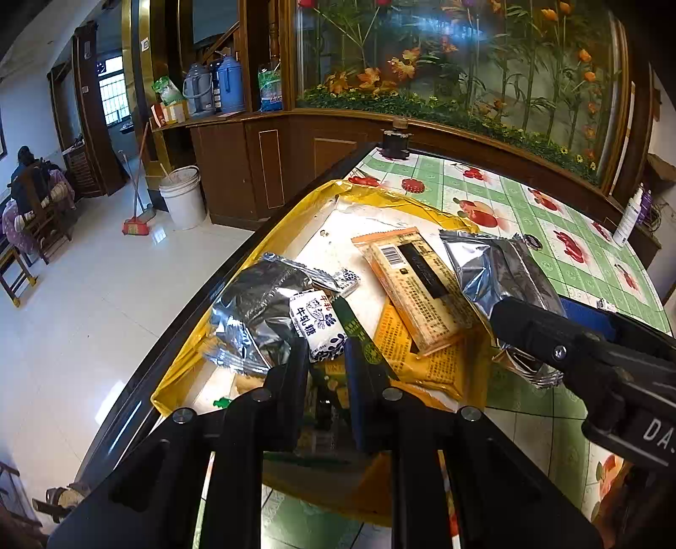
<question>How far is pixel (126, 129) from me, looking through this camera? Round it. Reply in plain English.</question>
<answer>Seen from the camera, pixel (126, 129) lies at a depth of 259 cm.</answer>
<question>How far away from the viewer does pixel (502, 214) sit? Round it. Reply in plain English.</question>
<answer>The camera sees pixel (502, 214) at a depth of 35 cm.</answer>
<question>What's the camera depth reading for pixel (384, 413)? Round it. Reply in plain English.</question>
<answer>The estimated depth of pixel (384, 413) from the camera is 7 cm.</answer>
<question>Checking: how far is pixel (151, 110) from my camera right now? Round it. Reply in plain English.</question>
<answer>Judging by eye, pixel (151, 110) is 120 cm from the camera.</answer>
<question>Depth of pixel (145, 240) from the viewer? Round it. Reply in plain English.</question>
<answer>The depth at pixel (145, 240) is 158 cm.</answer>
